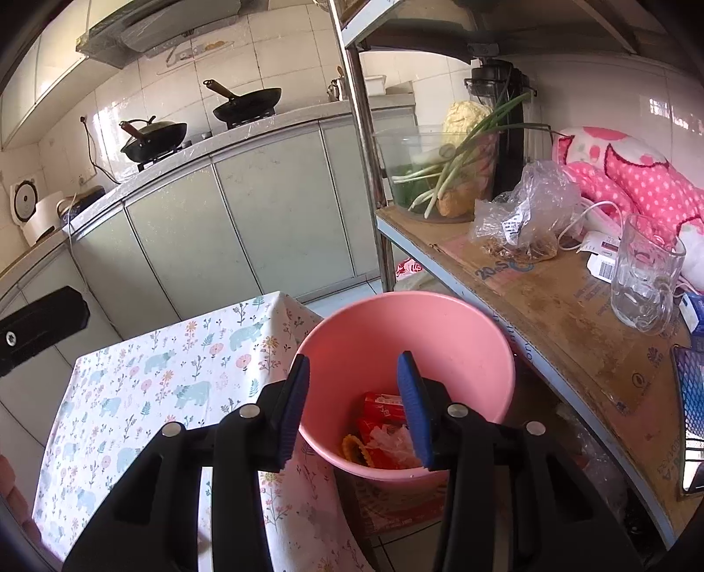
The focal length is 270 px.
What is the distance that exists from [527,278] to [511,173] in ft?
0.856

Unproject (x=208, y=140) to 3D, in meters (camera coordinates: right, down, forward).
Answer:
(-0.480, -0.500, 0.709)

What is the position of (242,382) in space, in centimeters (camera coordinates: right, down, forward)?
(-12.6, 10.4, 27.8)

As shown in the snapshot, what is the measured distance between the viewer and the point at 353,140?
874mm

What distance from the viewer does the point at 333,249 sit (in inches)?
42.57

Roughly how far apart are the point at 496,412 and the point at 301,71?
160.9 centimetres

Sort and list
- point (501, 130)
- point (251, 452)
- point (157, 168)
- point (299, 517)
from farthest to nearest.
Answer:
point (157, 168) > point (501, 130) > point (299, 517) > point (251, 452)

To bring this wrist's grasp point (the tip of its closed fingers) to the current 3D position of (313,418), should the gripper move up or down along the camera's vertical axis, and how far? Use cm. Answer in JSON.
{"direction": "down", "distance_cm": 9.8}

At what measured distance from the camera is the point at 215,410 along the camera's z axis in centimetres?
25.0

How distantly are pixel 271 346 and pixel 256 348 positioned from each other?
0.86 inches

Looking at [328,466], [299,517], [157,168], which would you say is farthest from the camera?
[157,168]

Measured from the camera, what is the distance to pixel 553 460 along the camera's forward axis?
1.91 inches

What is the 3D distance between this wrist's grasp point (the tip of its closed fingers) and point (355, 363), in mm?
234

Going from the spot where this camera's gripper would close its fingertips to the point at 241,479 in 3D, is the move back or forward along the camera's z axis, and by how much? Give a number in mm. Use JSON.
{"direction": "back", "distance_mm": 79}

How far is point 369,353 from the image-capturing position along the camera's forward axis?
36.1cm

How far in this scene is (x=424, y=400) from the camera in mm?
83

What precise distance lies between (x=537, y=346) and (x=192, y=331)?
444mm

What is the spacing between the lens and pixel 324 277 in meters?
1.138

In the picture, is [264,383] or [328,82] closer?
[264,383]

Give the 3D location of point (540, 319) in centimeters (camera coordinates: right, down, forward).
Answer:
(17.8, 2.7, 21.2)

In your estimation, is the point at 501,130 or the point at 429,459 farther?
the point at 501,130

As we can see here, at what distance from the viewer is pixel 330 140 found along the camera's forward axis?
0.852 m

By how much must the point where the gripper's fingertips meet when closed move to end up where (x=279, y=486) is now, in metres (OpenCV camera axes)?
(-0.060, 0.120, 0.040)

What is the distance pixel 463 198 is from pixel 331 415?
36.9cm

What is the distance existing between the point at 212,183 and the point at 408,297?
82.1 centimetres

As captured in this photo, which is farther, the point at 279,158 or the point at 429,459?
the point at 279,158

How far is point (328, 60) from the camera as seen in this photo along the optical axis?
42.70 inches
